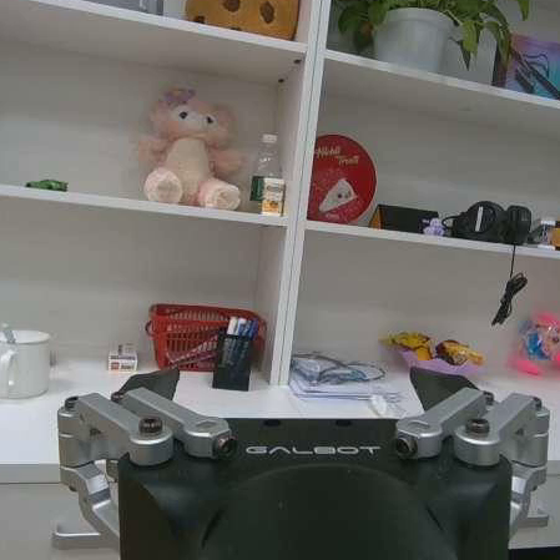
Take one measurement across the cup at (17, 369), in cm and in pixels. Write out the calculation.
Physical size ≈ 11.0 cm
Edges: (17, 331), (17, 398)
Size in the image = 398 - 331 = 67 px
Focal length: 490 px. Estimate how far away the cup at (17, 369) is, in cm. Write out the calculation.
Depth = focal length * physical size / size in the image = 490 * 11.0 / 67 = 80.4 cm
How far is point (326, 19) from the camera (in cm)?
97.6
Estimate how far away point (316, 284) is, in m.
1.272
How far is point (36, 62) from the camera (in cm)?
107.3
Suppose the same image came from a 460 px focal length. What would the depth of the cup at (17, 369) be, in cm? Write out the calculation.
Depth = focal length * physical size / size in the image = 460 * 11.0 / 67 = 75.5 cm
